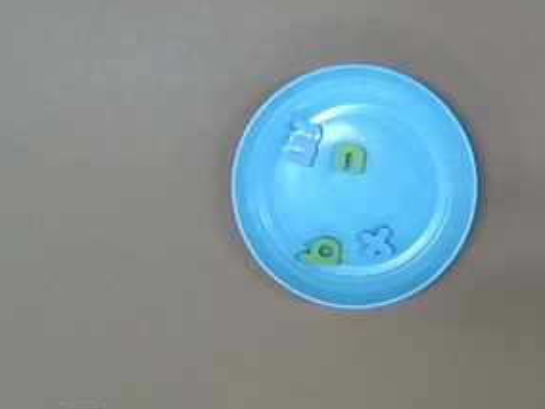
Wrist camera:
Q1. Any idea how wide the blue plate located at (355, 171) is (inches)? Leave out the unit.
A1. 7.8

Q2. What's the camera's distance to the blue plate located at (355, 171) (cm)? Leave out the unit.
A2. 62.3

